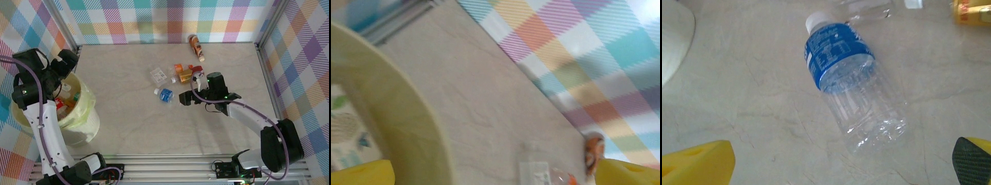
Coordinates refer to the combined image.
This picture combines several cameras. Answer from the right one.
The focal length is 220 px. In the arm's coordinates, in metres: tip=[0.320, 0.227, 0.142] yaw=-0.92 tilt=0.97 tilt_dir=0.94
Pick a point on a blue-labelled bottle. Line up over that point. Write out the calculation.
Blue-labelled bottle: pixel (845, 81)
Where the gripper would land: (899, 163)
Gap right in the image ~ -0.038 m
Gap up in the image ~ 0.075 m
Image right, in the arm's axes = (cos(yaw), sin(yaw)) = (cos(-0.92), sin(-0.92)) = (0.606, -0.796)
Image up, in the arm's axes = (-sin(yaw), cos(yaw)) = (0.796, 0.606)
Move = gap right * image right + gap up * image up = -0.038 * (0.606, -0.796) + 0.075 * (0.796, 0.606) = (0.037, 0.076) m
Goal = tip + move = (0.320, 0.227) + (0.037, 0.076) = (0.357, 0.303) m
Distance to move = sqrt(0.037**2 + 0.076**2) = 0.085 m
Lined up before the move (within 0.02 m)? 0.085 >= 0.02, so no
